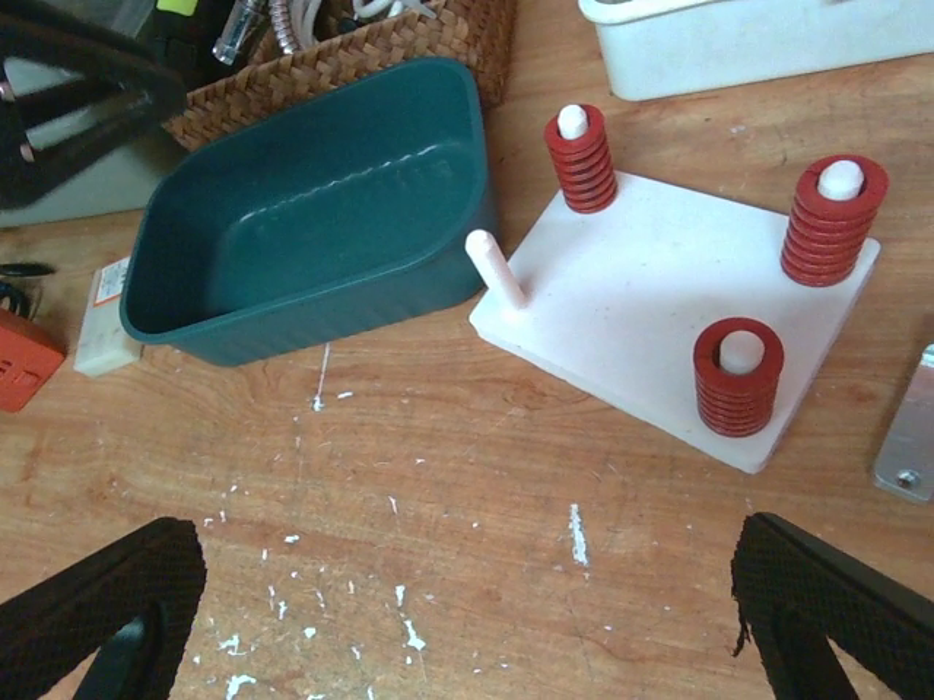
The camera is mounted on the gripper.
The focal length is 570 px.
(1) Give the horizontal offset in the image from the fingertips to the white base plate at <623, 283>.
a: left 0.078 meters
b: right 0.078 meters
Solution: b
(2) Give the horizontal offset in the image from the fingertips to the small metal bracket at <907, 455>.
a: left 0.169 meters
b: right 0.169 meters
Solution: b
(3) If the hand keeps moving straight where it points, how far until the fingertips are level with the small metal bracket at <907, 455>?
a: 0.049 meters
b: 0.072 meters
c: 0.107 meters
Solution: c
